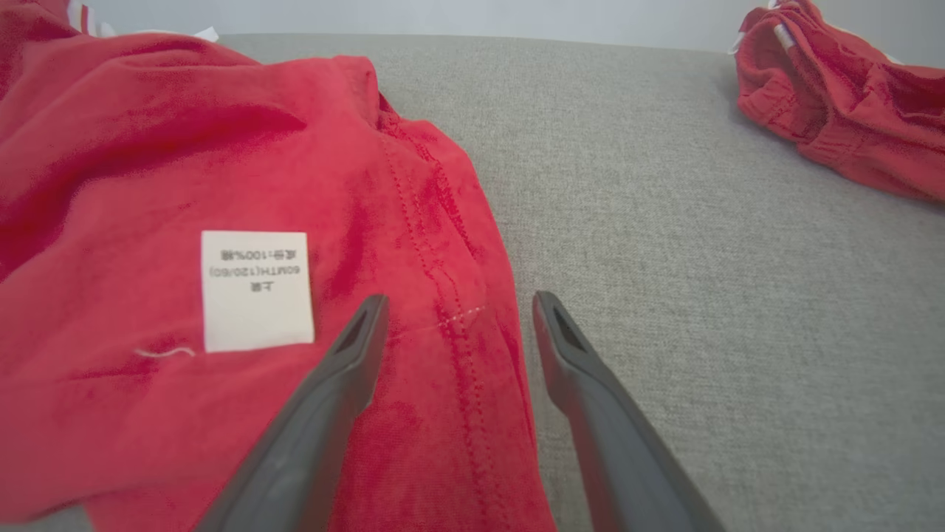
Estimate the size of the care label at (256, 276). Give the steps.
Real size ~ 3.3 cm
Edges: (254, 232), (260, 348)
Size in pixels = sqrt((260 - 254)**2 + (348 - 232)**2) = 116 px
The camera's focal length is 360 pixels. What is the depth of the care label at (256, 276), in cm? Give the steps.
Distance = focal length * real size / size in pixels = 360 * 3.3 / 116 = 10.2 cm
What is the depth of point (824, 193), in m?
0.169
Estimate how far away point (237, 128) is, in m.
0.140
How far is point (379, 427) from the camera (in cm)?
9.6
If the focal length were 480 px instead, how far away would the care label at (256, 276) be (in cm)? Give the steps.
Distance = focal length * real size / size in pixels = 480 * 3.3 / 116 = 13.7 cm
